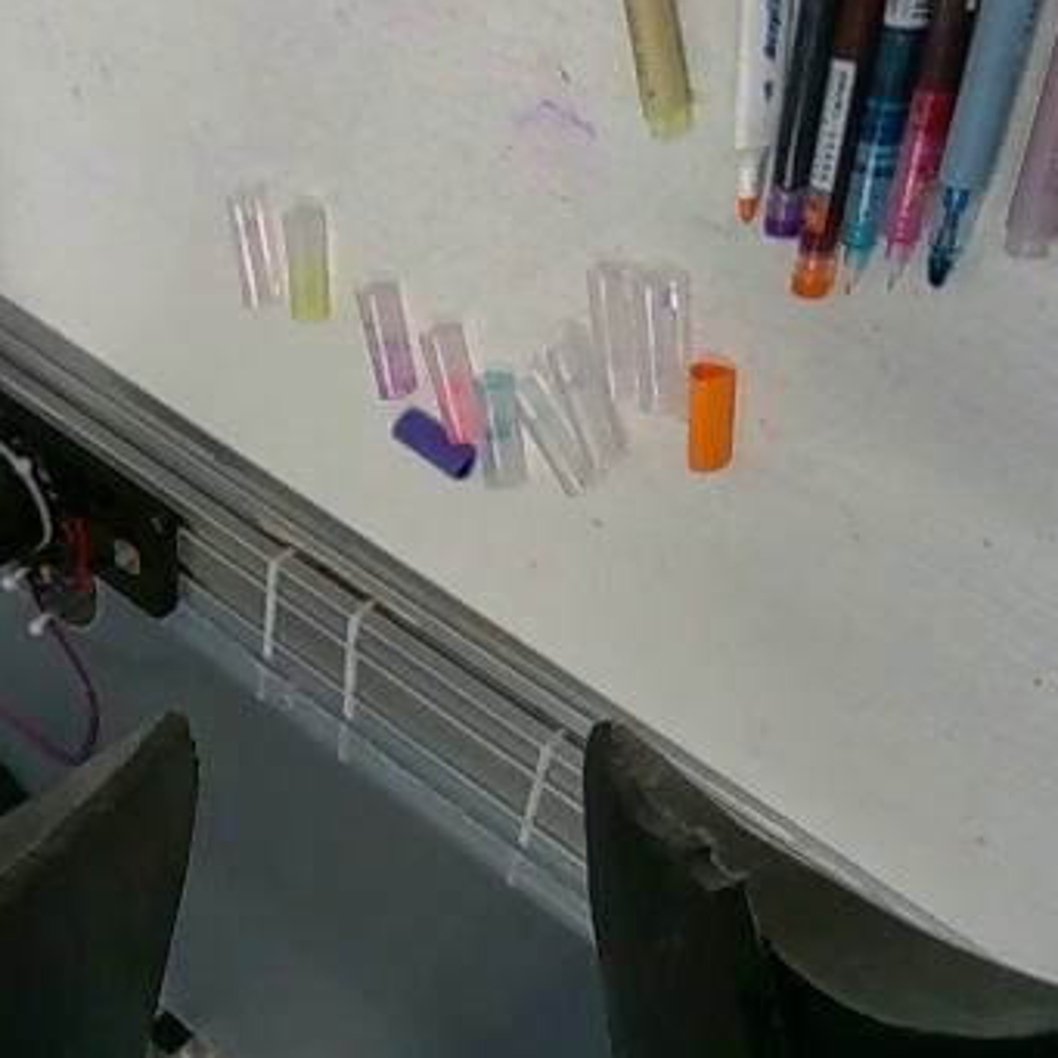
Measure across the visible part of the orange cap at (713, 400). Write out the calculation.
Physical size ≈ 3.1 cm
Edges: (713, 361), (713, 470)
Apparent size = 470 - 361 = 109 px
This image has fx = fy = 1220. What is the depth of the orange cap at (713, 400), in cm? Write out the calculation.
Depth = focal length · physical size / apparent size = 1220 · 3.1 / 109 = 34.7 cm
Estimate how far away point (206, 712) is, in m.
0.651
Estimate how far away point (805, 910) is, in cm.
9.0
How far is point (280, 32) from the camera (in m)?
0.387
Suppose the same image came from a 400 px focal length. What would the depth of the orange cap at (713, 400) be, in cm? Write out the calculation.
Depth = focal length · physical size / apparent size = 400 · 3.1 / 109 = 11.4 cm
